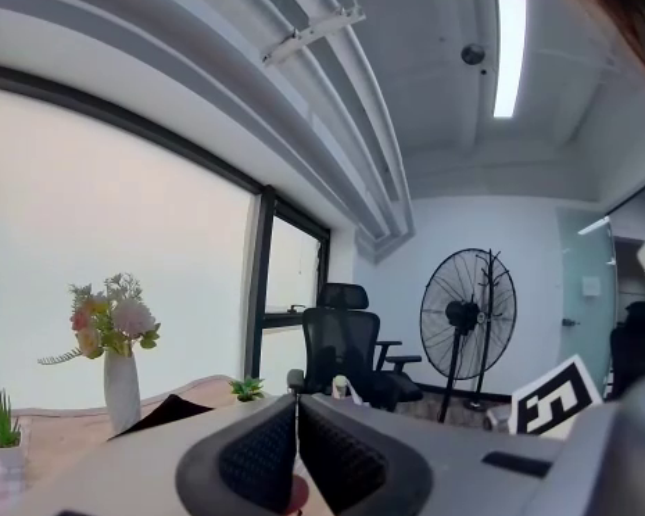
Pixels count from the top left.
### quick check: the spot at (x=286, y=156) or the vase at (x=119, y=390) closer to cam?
The vase at (x=119, y=390).

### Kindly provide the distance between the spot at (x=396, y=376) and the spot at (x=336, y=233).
~1.496 m.

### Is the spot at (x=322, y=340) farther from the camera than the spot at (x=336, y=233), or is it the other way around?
The spot at (x=336, y=233).

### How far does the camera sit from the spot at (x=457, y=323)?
~1.181 m.

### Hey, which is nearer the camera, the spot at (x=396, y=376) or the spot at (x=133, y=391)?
The spot at (x=133, y=391).

